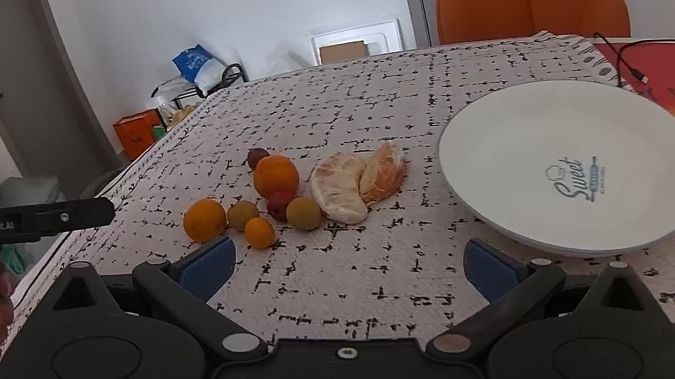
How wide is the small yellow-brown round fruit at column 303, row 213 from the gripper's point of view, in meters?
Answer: 0.027 metres
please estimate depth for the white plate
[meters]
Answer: 0.232 metres
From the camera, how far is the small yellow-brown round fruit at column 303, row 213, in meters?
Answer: 0.266 metres
